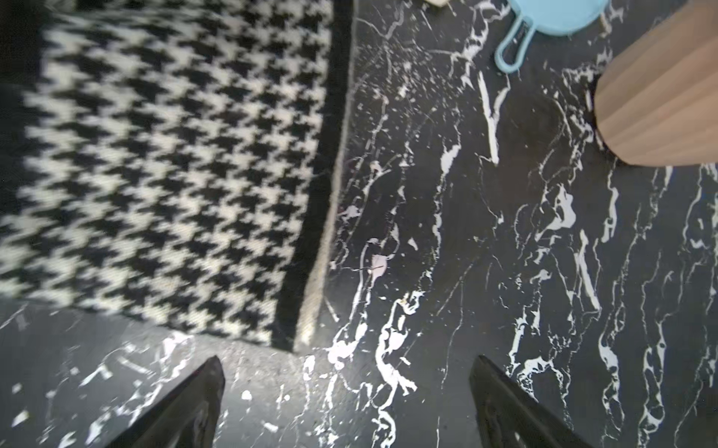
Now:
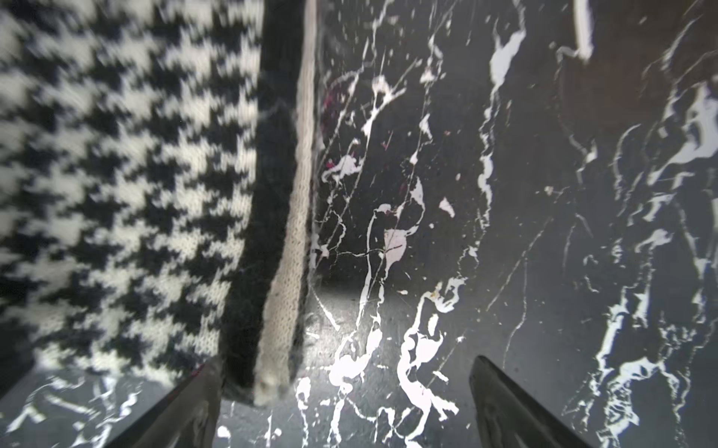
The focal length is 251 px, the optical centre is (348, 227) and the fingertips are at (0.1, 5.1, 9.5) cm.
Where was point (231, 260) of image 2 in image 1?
[285, 259]
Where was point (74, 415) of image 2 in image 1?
[136, 374]
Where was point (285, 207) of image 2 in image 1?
[321, 229]
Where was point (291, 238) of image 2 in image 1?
[321, 249]
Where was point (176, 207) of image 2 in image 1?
[254, 223]
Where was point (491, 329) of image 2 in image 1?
[440, 328]
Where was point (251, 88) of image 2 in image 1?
[310, 160]
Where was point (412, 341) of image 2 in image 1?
[387, 333]
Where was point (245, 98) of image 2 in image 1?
[305, 165]
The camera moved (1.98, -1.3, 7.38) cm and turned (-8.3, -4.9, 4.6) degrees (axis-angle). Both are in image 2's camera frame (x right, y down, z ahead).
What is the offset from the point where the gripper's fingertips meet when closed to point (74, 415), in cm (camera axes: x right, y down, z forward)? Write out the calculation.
Match in image 1: (136, 374)
Lens distortion: small
Corrected for the turn = (136, 374) rotated by (8.3, 4.9, -4.6) degrees = (193, 335)
Parallax in x = 193 - 74 = 119 px
Pixels from centre = 193 - 348 = -155 px
Depth = (focal length * move right - pixels from centre * move ahead) / parallax = (251 * 1.98 - (-155) * 7.38) / 119 = (496.98 - (-1143.9)) / 119 = 1640.88 / 119 = 13.8 cm
Right of the camera: about -15.1 cm
Down from the camera: about 9.7 cm
Offset = (right, down, depth) - fingertips = (-15.1, 9.7, 13.8) - (0.1, 5.1, 9.5) = (-15.2, 4.6, 4.3) cm
Between the fingers? no
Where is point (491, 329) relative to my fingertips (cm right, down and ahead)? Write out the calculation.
Match in image 1: (440, 328)
Lens distortion: small
Corrected for the turn = (440, 328) rotated by (8.3, 4.9, -4.6) degrees = (467, 282)
Parallax in y = 282 - 329 = -47 px
Pixels from centre = 282 - 227 = 55 px
Depth = (focal length * move down - pixels from centre * move ahead) / parallax = (251 * (-1.3) - 55 * 7.38) / (-47) = (-326.3 - 405.9) / (-47) = -732.2 / (-47) = 15.6 cm
Right of the camera: about 8.9 cm
Down from the camera: about 5.9 cm
Offset = (right, down, depth) - fingertips = (8.9, 5.9, 15.6) - (0.1, 5.1, 9.5) = (8.8, 0.8, 6.1) cm
Between the fingers? no
